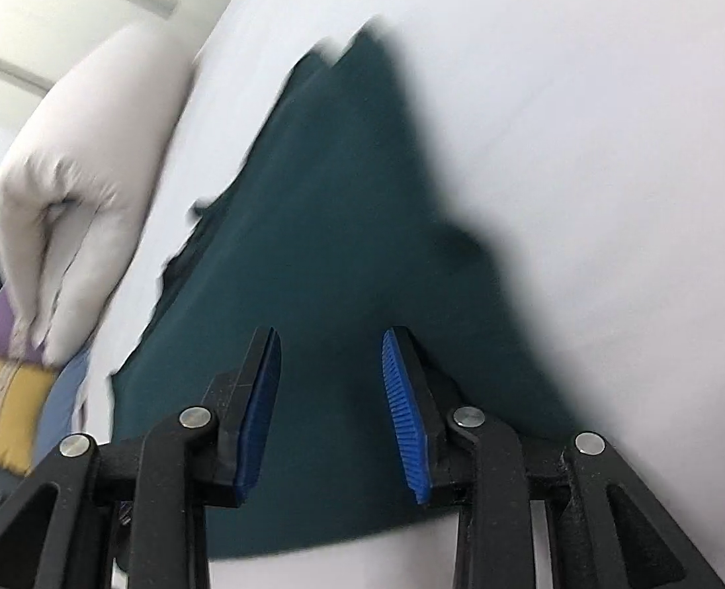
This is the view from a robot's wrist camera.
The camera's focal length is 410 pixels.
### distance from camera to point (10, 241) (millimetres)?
approx. 728 millimetres

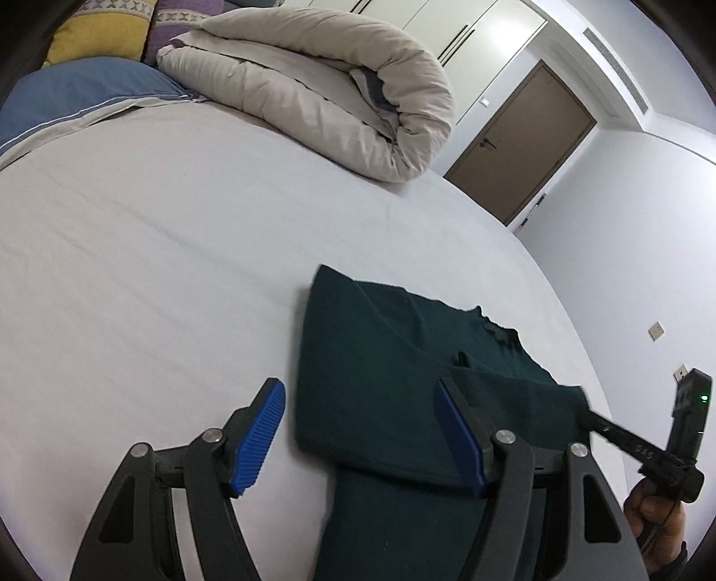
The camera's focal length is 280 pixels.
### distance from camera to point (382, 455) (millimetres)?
approx. 175 millimetres

